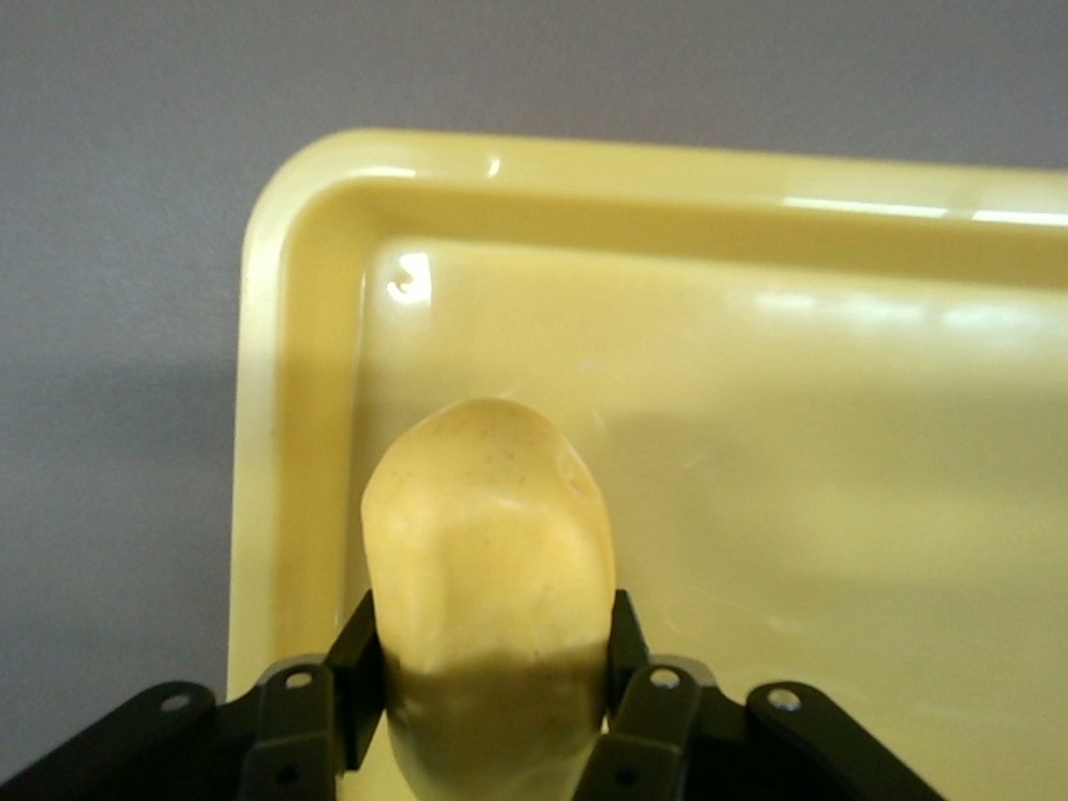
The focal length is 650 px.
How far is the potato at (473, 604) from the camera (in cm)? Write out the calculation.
True size: about 4.9 cm
Edges: (375, 618), (614, 586)
Size in the image = sqrt((614 - 375)^2 + (618 - 586)^2) = 241 px
Depth = focal length * true size / size in the image = 650 * 4.9 / 241 = 13.2 cm
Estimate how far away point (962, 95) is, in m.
0.18
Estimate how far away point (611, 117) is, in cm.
19.0
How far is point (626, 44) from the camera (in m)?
0.19
